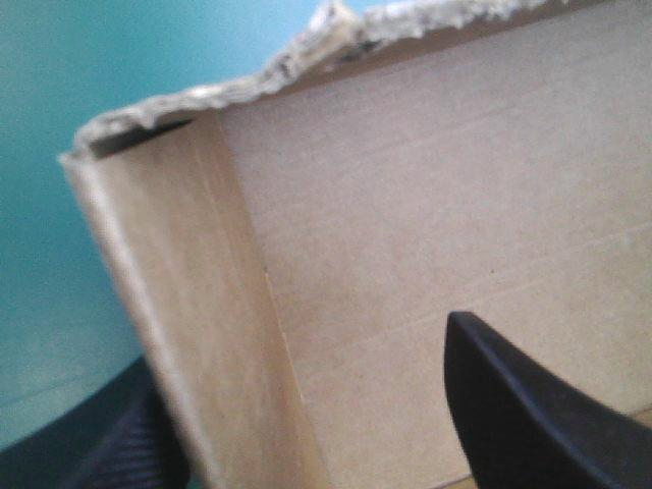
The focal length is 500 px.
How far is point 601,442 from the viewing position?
0.218ft

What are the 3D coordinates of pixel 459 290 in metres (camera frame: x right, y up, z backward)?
(0.055, -0.029, -0.203)

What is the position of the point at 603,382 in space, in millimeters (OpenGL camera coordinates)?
(116, -67, -210)

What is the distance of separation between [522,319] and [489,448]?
0.123 meters

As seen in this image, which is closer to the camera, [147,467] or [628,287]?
[147,467]

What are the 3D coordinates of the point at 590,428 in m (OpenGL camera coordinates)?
(0.037, -0.029, -0.071)

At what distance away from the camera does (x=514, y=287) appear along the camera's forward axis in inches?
8.09

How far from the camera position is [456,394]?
110mm

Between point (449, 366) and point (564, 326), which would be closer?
point (449, 366)

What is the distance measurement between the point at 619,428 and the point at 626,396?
17.0cm

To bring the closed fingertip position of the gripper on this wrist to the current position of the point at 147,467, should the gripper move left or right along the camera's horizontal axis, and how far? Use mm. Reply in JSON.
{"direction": "left", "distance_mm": 30}

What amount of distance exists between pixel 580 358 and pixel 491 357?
0.142 m

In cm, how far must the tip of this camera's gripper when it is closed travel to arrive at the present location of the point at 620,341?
15.3

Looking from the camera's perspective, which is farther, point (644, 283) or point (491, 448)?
point (644, 283)

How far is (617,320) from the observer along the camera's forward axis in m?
0.211

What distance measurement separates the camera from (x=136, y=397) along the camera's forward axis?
0.272ft

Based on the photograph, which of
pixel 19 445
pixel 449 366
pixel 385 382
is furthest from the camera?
pixel 385 382

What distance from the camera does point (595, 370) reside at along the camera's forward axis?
21.0cm

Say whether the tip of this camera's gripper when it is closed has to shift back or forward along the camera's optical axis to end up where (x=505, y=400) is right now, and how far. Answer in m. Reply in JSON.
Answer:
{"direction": "back", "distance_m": 0.035}

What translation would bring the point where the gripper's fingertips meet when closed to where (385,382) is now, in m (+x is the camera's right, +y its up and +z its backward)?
(0.024, -0.033, -0.081)

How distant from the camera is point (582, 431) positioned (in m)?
0.070

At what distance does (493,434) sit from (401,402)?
11.6cm

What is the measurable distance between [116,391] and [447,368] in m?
0.071

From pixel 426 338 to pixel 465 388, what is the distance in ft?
0.326

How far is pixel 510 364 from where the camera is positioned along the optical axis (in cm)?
9.1

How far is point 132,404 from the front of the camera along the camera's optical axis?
3.18 inches

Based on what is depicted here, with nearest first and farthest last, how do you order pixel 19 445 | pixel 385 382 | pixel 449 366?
pixel 19 445, pixel 449 366, pixel 385 382
